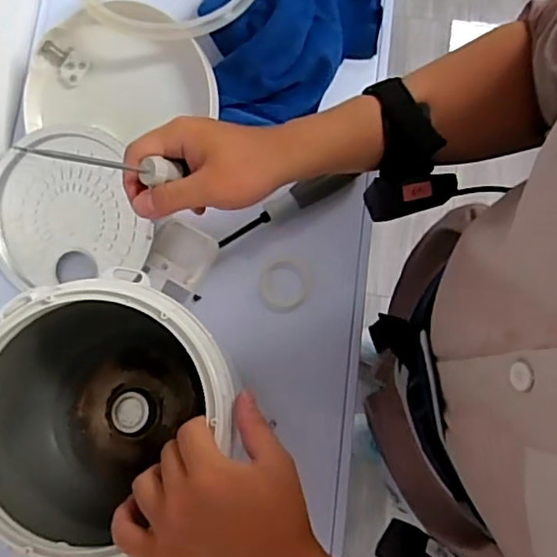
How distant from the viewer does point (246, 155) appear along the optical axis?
1.460 ft

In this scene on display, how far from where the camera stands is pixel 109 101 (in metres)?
0.644

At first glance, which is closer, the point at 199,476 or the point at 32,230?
the point at 199,476

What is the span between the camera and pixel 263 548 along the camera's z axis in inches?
14.21

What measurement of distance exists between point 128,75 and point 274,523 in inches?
18.94

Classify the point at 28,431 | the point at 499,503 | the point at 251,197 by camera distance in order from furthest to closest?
the point at 28,431, the point at 251,197, the point at 499,503

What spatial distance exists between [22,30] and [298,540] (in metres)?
0.691

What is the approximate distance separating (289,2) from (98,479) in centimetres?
49.1

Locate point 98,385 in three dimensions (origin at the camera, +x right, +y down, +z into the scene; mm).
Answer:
(-161, 96, 533)

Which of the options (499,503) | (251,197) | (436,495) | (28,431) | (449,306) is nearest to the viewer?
(499,503)

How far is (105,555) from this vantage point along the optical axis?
1.328ft

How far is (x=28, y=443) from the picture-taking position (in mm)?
519

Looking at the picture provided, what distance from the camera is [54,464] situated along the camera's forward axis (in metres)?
0.520

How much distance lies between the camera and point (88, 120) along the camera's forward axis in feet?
2.138

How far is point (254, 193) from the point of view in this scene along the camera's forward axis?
0.447 m

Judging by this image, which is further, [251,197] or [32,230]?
[32,230]

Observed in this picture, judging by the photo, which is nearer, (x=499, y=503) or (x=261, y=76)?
(x=499, y=503)

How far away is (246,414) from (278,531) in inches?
3.32

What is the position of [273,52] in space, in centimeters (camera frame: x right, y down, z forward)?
(-0.5, -23.3, 61.6)

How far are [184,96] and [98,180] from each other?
0.425 ft

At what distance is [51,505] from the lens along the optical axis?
19.68 inches

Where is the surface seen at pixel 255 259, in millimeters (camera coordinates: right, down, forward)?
(-24, -20, 631)

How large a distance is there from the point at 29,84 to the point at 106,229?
0.180 meters
